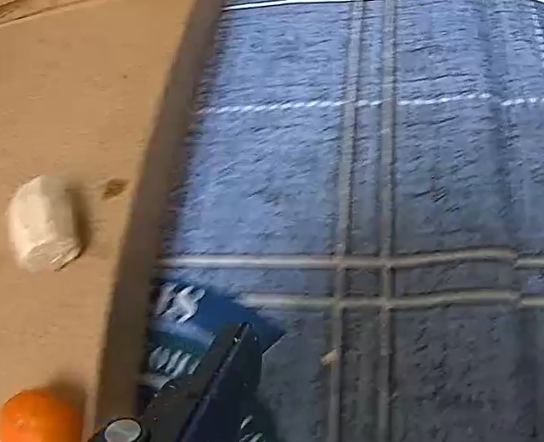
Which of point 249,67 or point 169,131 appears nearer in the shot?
point 169,131

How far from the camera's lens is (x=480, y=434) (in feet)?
0.45

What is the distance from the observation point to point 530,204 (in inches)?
6.55

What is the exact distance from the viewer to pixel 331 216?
184mm

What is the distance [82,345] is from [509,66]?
0.682 feet

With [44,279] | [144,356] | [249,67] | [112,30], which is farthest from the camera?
[112,30]

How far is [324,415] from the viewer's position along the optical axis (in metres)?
0.15

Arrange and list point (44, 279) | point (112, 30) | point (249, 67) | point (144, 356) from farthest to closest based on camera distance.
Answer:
point (112, 30), point (249, 67), point (44, 279), point (144, 356)

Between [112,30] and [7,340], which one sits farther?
[112,30]

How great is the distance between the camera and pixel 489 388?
142 mm

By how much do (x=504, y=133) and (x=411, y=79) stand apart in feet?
0.15

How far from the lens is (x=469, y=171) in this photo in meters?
0.18

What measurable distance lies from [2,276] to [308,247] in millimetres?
138

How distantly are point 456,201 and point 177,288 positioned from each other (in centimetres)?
10.7

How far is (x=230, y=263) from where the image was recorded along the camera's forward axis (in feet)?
0.61

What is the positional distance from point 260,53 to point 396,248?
0.384ft

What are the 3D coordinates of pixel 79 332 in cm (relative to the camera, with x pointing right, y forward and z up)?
(-7.6, 18.4, -4.2)

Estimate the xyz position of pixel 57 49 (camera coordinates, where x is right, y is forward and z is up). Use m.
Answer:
(-0.131, 0.272, 0.095)

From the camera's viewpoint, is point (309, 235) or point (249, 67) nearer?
point (309, 235)

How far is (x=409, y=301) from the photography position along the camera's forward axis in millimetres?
162

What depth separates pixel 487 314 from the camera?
0.501ft

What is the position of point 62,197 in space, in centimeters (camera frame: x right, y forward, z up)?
(-8.4, 19.3, 0.8)

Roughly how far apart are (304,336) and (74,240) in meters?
0.10
